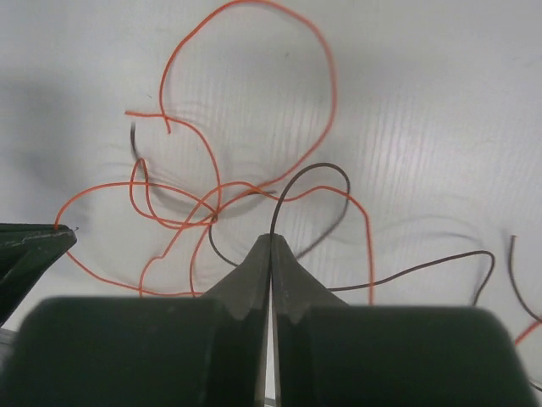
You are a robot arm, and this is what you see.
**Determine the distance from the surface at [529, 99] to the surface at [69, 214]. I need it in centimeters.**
31.7 centimeters

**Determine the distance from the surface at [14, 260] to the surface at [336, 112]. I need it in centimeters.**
21.2 centimeters

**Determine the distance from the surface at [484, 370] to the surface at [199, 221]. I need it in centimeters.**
21.9 centimeters

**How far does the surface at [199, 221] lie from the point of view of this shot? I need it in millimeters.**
236 millimeters

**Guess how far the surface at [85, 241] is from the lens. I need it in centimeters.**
26.1 centimeters

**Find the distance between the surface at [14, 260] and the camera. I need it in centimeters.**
19.5 centimeters

